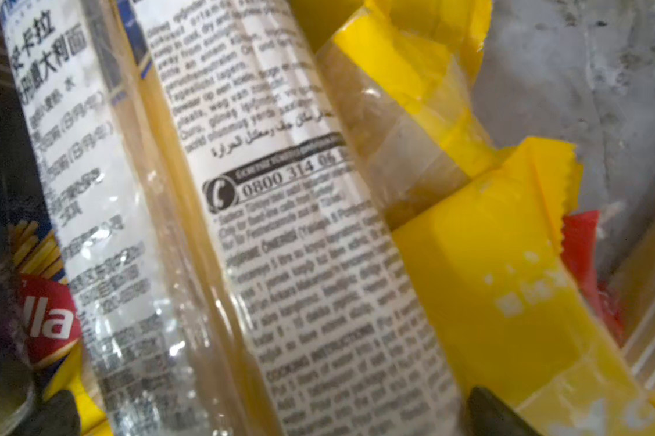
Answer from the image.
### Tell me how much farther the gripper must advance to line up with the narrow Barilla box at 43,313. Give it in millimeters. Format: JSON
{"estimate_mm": 53}

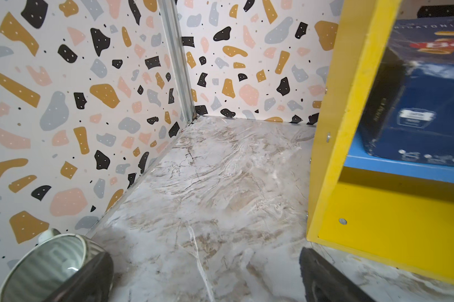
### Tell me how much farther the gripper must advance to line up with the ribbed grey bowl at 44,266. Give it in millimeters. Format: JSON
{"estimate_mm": 92}

